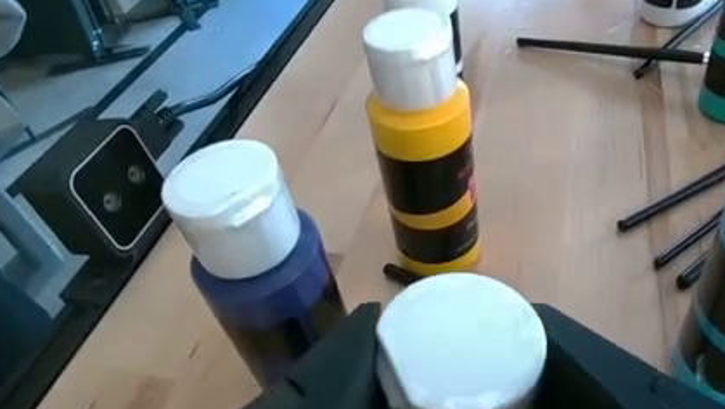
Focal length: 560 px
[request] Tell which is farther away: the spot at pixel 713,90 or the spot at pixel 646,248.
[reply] The spot at pixel 713,90.
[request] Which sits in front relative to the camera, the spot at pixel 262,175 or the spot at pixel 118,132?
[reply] The spot at pixel 262,175.
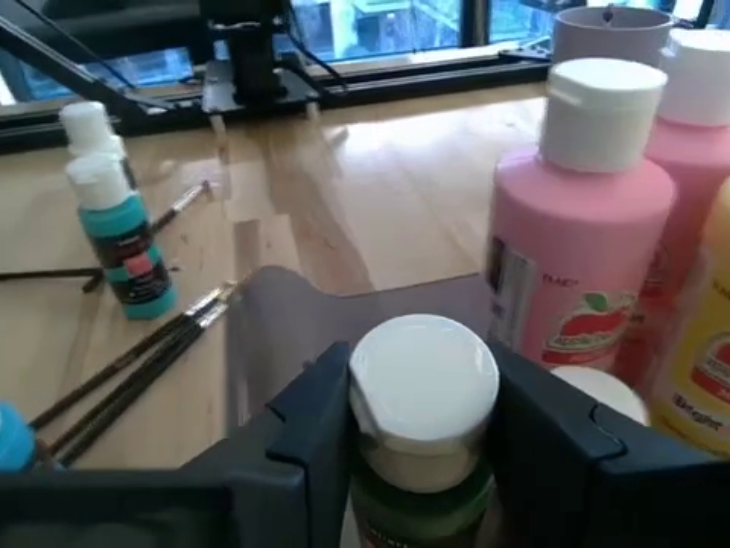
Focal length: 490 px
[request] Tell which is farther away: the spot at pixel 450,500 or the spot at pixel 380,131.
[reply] The spot at pixel 380,131.
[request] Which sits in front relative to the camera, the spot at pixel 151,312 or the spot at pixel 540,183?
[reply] The spot at pixel 540,183.
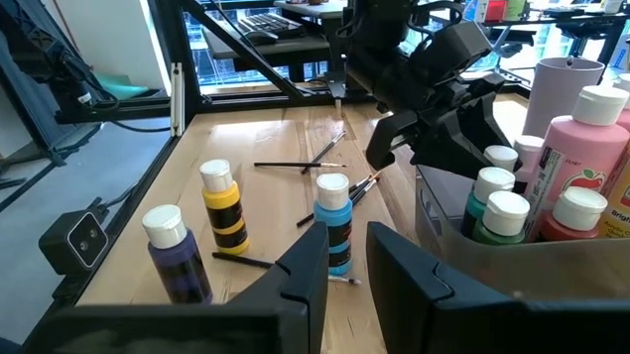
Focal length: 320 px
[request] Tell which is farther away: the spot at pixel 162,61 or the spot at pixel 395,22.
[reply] The spot at pixel 162,61.
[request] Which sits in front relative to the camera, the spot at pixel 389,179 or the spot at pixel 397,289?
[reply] The spot at pixel 397,289.
